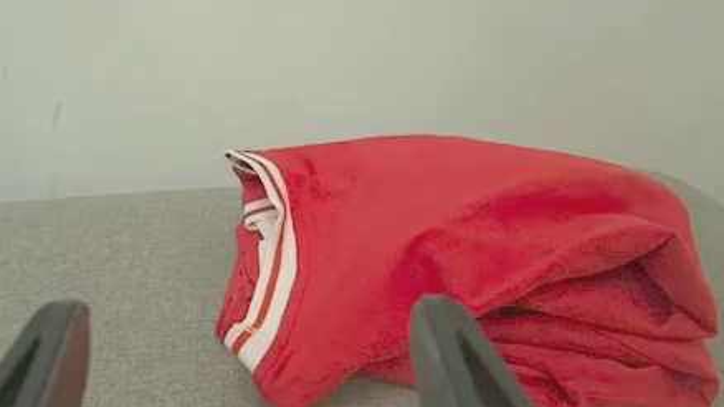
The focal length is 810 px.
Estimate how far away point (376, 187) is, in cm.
35.4
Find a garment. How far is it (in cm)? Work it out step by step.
Pixel: (495, 253)
Edge pixels: (230, 277), (703, 275)
Span in the image = √((703 − 230)² + (277 − 275)²) = 473 px
Physical span ≈ 19.4 cm
Depth = focal length × physical span / span in the image = 810 × 19.4 / 473 = 33.2 cm
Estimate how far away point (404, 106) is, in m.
0.64
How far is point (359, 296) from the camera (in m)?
0.30
